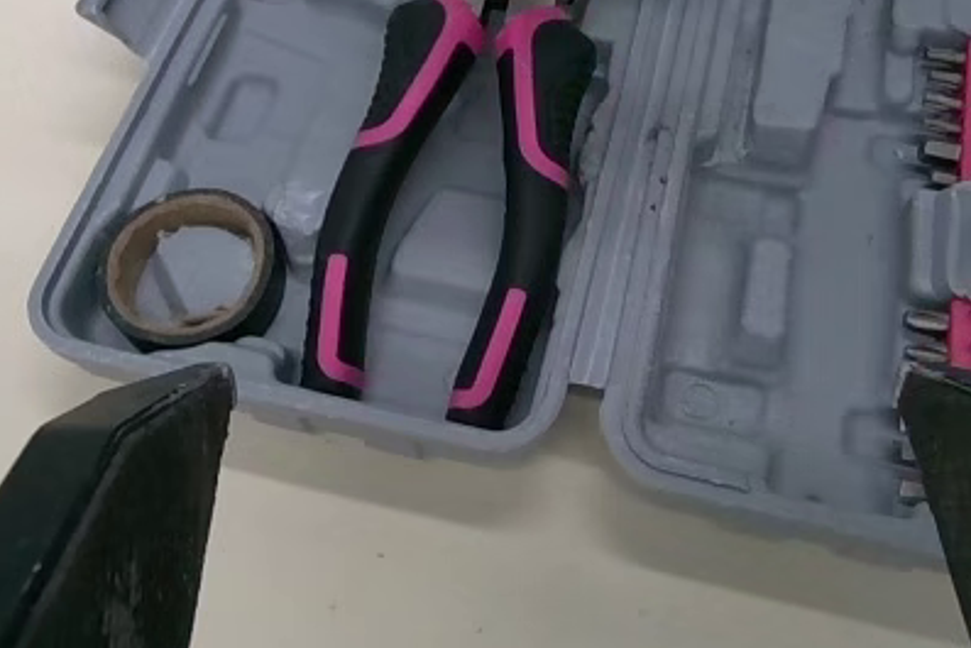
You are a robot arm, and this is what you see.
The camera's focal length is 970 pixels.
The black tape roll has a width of 4.2cm.
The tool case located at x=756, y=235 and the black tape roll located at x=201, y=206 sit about 13.0cm from each other.
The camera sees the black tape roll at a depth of 22.8cm.
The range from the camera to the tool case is 22.5cm.
